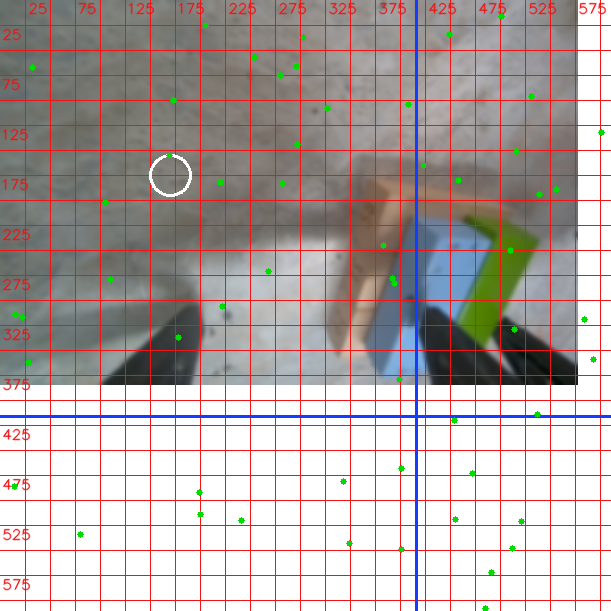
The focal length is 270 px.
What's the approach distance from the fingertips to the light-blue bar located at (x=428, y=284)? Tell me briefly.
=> Estimated 6 mm.
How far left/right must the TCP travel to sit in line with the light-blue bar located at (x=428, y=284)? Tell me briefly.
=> Around 43 mm to the right.
